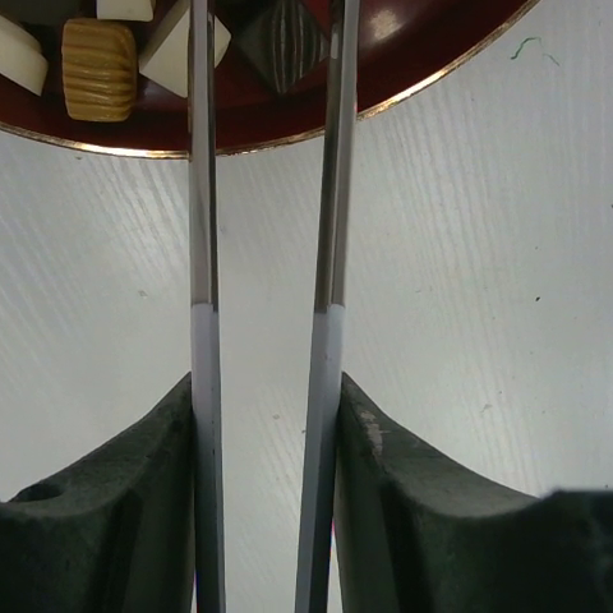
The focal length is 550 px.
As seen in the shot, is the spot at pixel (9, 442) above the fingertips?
No.
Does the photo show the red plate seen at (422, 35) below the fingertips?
No.
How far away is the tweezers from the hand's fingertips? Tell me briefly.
About 4.2 cm.
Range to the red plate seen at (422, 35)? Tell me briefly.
17.7 cm, roughly.
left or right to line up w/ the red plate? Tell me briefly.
Looks like right.
